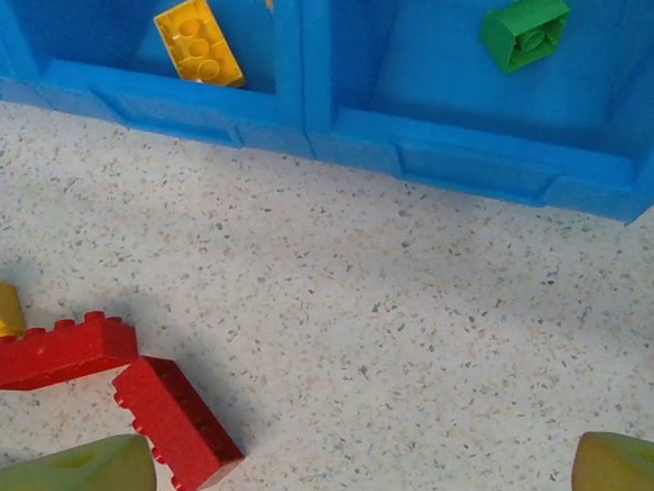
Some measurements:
What's the distance from my viewpoint to the point at x=498, y=51? Reply in plain English. 27.4 cm or so.
Report the depth value at the point at x=543, y=364. Reply in plain English. That's 23.6 cm.
Can you measure the point at x=347, y=54 to the point at x=552, y=372? Reply in plain English. Around 17.4 cm.
Checking: how far is the point at x=347, y=54 from my camera right now? Reply in plain English. It's roughly 22.3 cm from the lens.
